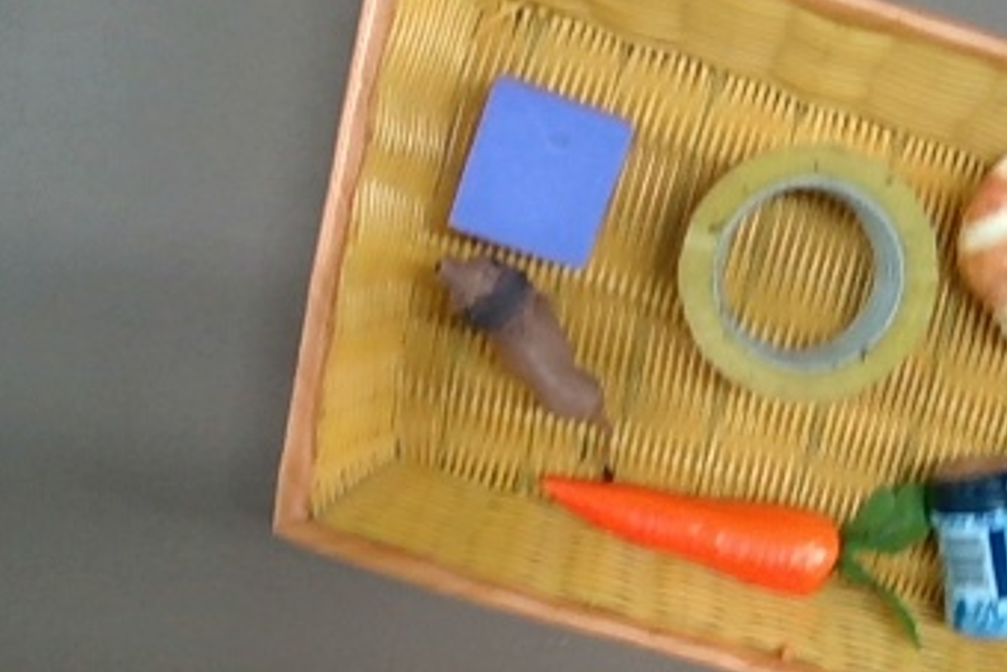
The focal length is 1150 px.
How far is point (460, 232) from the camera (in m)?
0.521
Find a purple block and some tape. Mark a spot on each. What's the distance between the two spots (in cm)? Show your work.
Purple block: pixel (546, 155), depth ≈ 46.3 cm
Tape: pixel (851, 362), depth ≈ 50.0 cm
Difference in the image plane ≈ 15.2 cm
Depth difference = 50.0 - 46.3 = 3.7 cm
Distance = √(difference in the image plane² + depth difference²) = √(15.2² + 3.7²) = 15.6 cm
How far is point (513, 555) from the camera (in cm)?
52.3
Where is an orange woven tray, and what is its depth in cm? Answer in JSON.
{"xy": [416, 460], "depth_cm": 55.3}
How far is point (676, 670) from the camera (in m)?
0.585
